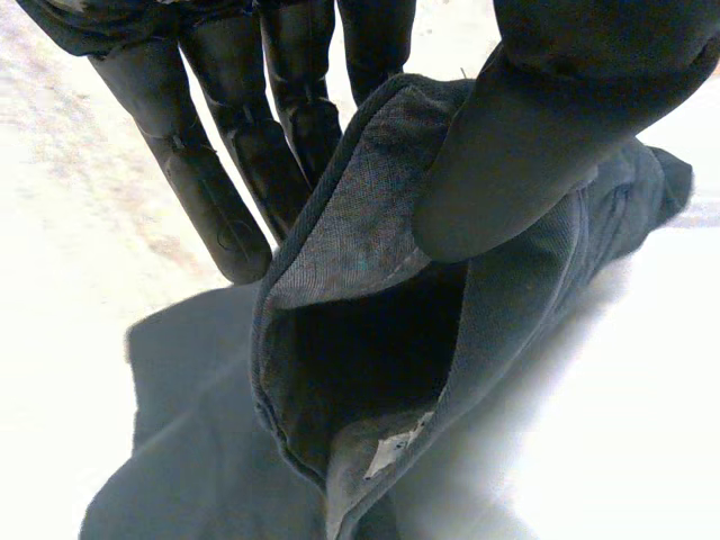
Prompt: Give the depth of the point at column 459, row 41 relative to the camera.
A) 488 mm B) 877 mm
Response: B

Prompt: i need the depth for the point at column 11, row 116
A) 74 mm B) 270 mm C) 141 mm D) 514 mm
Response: D

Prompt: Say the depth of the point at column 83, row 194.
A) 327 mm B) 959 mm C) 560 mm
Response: C

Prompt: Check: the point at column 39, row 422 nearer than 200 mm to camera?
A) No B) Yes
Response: A

